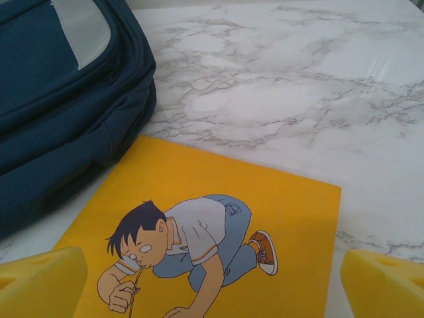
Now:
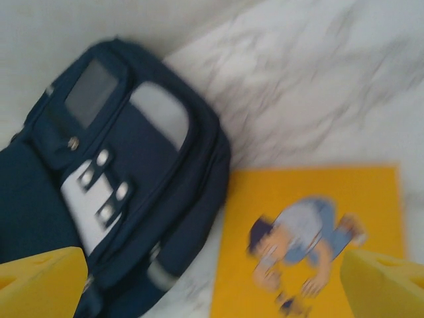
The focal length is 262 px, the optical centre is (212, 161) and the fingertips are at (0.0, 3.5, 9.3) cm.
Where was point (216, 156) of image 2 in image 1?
[127, 99]
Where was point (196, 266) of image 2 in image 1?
[27, 239]
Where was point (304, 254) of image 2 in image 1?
[185, 269]
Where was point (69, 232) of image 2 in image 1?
out of view
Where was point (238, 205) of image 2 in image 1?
[124, 179]
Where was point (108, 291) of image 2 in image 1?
out of view
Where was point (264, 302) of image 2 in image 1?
out of view
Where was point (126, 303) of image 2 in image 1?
out of view
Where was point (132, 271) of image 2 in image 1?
out of view
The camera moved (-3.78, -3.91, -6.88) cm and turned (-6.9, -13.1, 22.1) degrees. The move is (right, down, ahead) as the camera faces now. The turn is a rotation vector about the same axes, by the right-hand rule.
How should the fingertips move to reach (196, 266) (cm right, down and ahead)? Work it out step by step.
In image 1: (27, 239)
Lens distortion: small
With the camera's turn undone = (27, 239) rotated by (6.9, 13.1, -22.1) degrees = (139, 244)
Parallax in x = 139 - 196 = -57 px
Pixels from centre = 139 - 212 = -73 px
Depth = (focal length · move right - pixels from centre · move ahead) / parallax = (262 · (-3.78) - (-73) · (-6.88)) / (-57) = (-990.36 - 502.24) / (-57) = -1492.6 / (-57) = 26.2 cm
Right of the camera = (x - centre x) · depth / focal length = (196 - 212) · 26.2 / 262 = -1.6 cm
Down from the camera = (y - centre y) · depth / focal length = (266 - 161) · 26.2 / 262 = 10.5 cm
Offset = (right, down, depth) - fingertips = (-1.6, 10.5, 26.2) - (0.0, 3.5, 9.3) = (-1.6, 7.0, 16.9) cm
Between the fingers? no
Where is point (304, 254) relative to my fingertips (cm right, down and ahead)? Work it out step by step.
In image 1: (185, 269)
Lens distortion: small
With the camera's turn undone = (185, 269) rotated by (6.9, 13.1, -22.1) degrees = (280, 227)
Parallax in y = 227 - 254 = -27 px
Pixels from centre = 227 - 161 = 66 px
Depth = (focal length · move down - pixels from centre · move ahead) / parallax = (262 · (-3.91) - 66 · (-6.88)) / (-27) = (-1024.42 - (-454.08)) / (-27) = -570.34 / (-27) = 21.1 cm
Right of the camera = (x - centre x) · depth / focal length = (304 - 212) · 21.1 / 262 = 7.4 cm
Down from the camera = (y - centre y) · depth / focal length = (254 - 161) · 21.1 / 262 = 7.5 cm
Offset = (right, down, depth) - fingertips = (7.4, 7.5, 21.1) - (0.0, 3.5, 9.3) = (7.4, 4.0, 11.8) cm
Between the fingers? no
